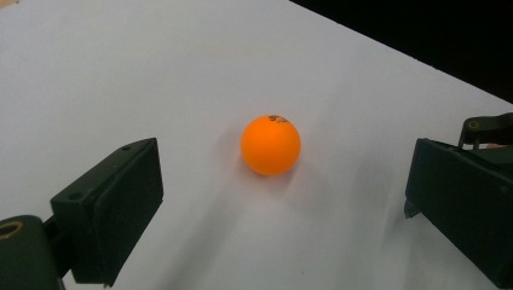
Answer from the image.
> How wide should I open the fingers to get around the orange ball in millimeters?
39 mm
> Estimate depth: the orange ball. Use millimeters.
161 mm
